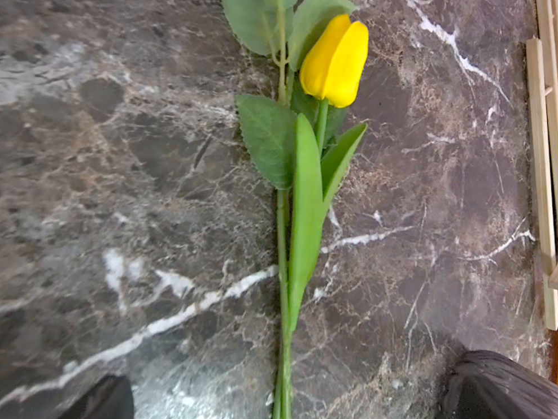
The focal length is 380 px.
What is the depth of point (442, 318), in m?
0.346
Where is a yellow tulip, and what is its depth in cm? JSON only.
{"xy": [334, 61], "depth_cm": 19.7}
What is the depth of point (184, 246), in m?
0.183
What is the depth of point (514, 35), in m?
0.423
